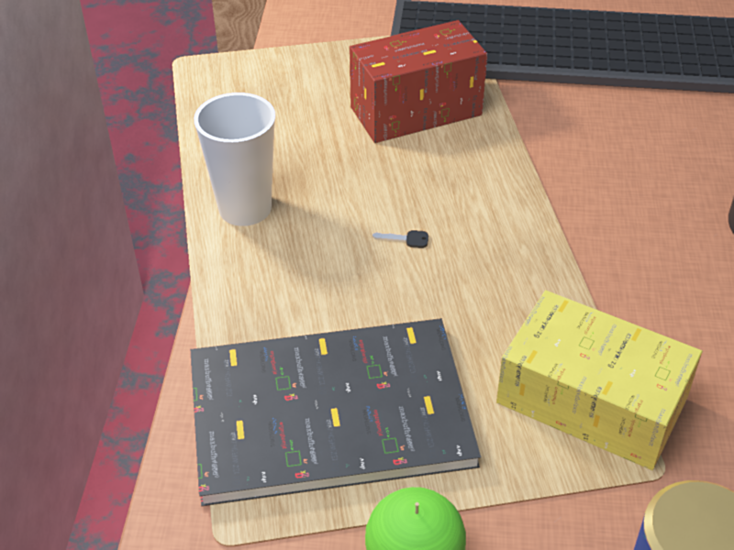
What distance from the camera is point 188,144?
1.098 m

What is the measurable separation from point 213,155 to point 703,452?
0.470 meters

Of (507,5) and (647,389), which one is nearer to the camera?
(647,389)

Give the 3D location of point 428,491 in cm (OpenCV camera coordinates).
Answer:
(4.1, 14.7, 74.3)

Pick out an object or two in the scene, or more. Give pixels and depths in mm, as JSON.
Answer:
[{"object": "box", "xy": [597, 378], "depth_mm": 809}, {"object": "key", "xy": [409, 239], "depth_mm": 993}]

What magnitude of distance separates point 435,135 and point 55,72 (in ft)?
2.179

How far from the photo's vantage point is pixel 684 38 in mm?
1196

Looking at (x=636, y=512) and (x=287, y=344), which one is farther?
(x=287, y=344)

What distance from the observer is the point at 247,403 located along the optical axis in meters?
0.848

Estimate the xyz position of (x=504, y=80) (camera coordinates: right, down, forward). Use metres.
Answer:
(0.147, -0.209, 1.176)

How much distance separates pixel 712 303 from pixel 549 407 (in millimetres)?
207

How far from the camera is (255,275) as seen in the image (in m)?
0.967

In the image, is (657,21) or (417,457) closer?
(417,457)

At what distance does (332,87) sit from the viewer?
1164 mm

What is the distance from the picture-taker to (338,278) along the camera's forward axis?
0.964m

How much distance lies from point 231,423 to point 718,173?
54.3 centimetres

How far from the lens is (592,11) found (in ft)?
4.051

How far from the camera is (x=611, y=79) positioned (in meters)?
1.154
